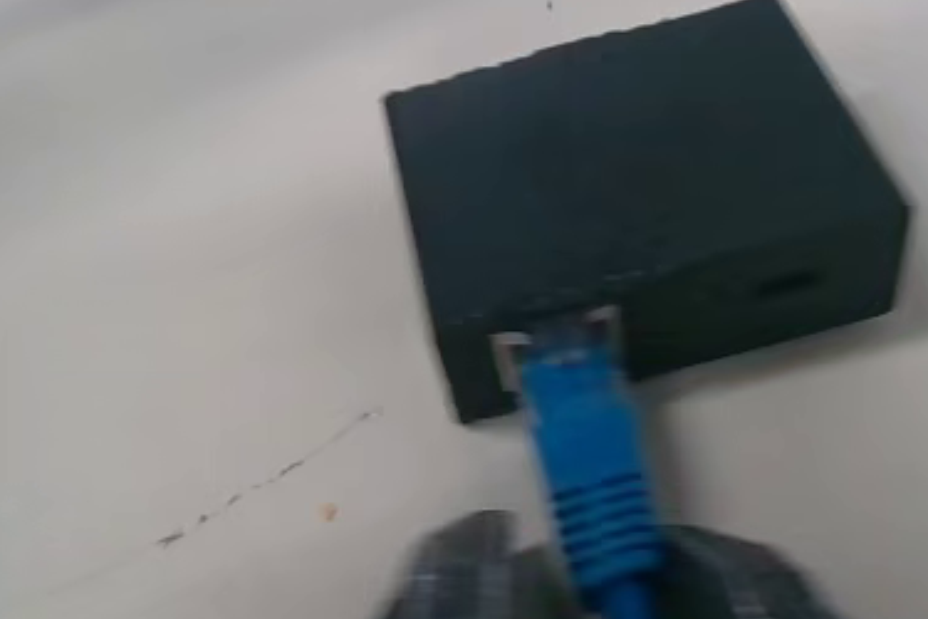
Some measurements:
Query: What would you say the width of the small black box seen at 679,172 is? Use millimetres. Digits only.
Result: 52
